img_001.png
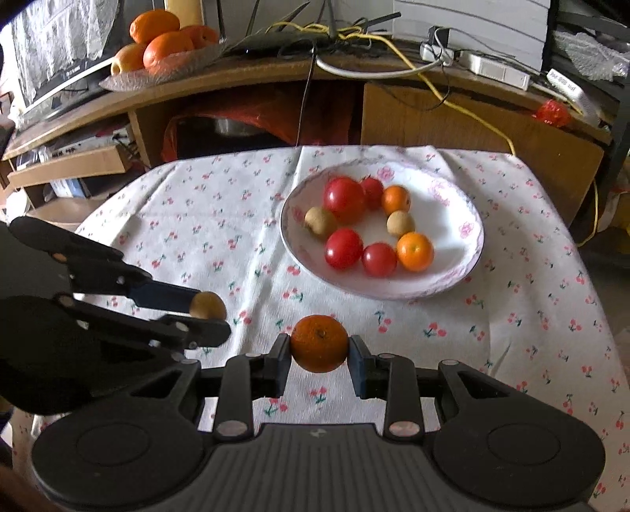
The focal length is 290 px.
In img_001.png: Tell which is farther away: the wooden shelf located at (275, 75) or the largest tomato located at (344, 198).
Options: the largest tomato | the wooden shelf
the wooden shelf

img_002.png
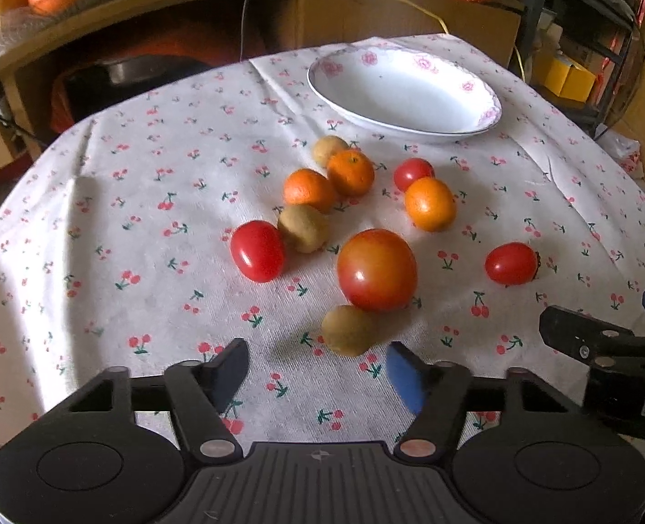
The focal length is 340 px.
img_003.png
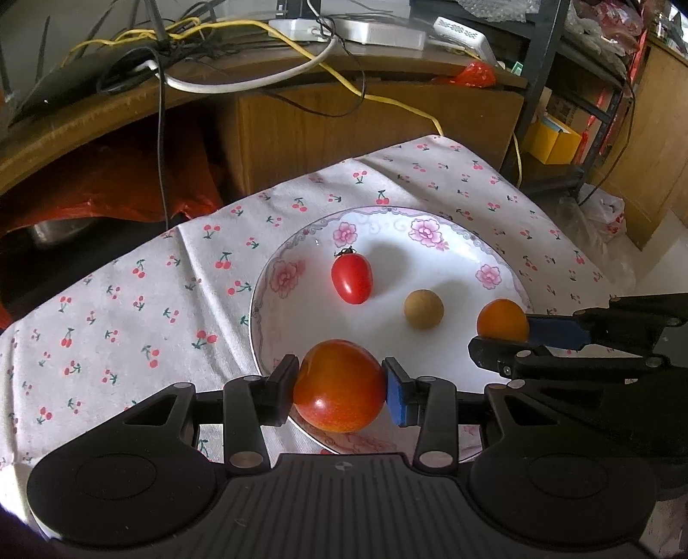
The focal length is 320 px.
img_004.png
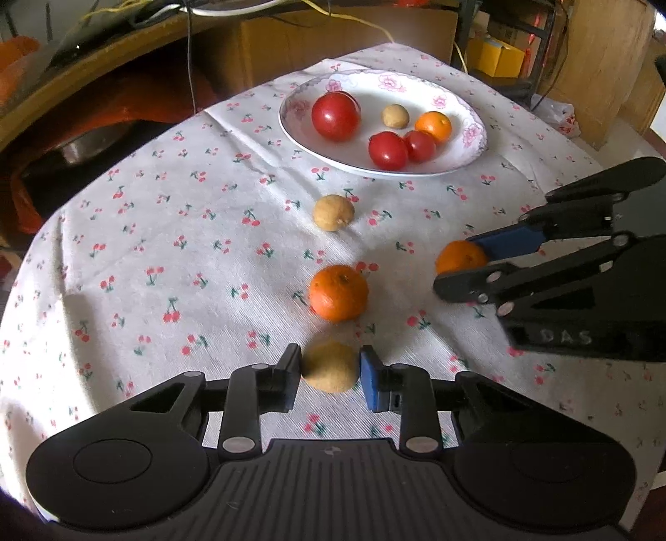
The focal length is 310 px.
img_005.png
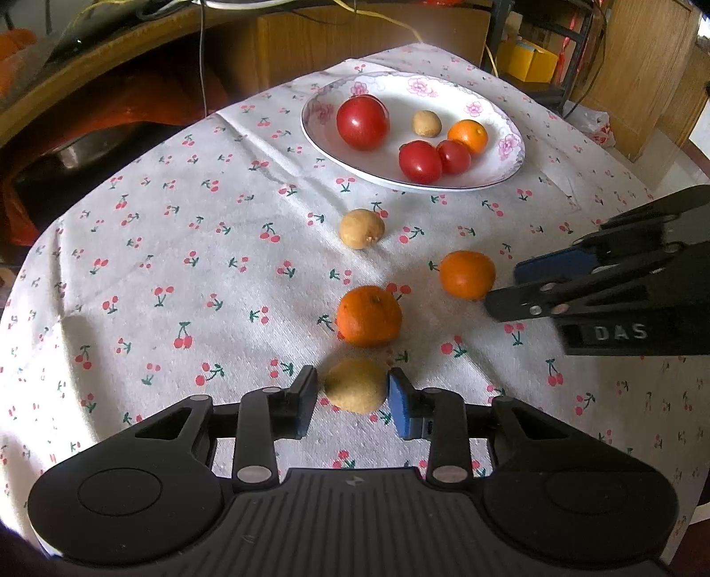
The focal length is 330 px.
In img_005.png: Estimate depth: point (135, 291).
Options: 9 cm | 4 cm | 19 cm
19 cm

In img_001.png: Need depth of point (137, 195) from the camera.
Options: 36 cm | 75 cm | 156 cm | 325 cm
36 cm

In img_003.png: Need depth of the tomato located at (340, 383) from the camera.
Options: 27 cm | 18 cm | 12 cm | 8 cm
12 cm

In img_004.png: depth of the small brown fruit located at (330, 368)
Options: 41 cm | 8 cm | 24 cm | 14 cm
14 cm

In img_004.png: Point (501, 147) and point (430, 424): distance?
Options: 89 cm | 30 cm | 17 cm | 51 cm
30 cm

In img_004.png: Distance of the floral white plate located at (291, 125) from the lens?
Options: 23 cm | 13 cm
23 cm

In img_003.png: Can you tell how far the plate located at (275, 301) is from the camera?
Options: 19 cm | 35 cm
19 cm

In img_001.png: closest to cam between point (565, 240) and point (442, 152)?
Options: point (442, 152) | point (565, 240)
point (565, 240)

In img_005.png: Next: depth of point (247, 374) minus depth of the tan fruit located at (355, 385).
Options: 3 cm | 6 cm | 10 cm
3 cm

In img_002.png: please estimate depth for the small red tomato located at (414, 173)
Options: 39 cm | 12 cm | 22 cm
22 cm

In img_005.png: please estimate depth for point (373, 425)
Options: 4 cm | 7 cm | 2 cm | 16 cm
16 cm

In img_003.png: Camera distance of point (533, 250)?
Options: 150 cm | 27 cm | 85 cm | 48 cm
27 cm

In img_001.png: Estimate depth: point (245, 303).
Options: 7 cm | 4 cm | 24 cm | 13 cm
24 cm

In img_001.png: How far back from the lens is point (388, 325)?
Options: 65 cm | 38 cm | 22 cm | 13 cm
22 cm

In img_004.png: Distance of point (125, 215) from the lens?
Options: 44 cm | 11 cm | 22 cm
22 cm

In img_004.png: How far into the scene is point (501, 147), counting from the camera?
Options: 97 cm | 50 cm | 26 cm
26 cm

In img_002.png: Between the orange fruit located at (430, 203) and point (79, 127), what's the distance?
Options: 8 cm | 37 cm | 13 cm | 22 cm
37 cm

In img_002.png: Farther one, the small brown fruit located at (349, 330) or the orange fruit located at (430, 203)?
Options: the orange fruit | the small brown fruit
the orange fruit

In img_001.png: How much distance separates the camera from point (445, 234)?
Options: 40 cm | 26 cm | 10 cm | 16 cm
26 cm

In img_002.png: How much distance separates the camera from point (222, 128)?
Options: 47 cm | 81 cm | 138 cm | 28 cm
28 cm

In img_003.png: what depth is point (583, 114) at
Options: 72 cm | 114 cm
72 cm

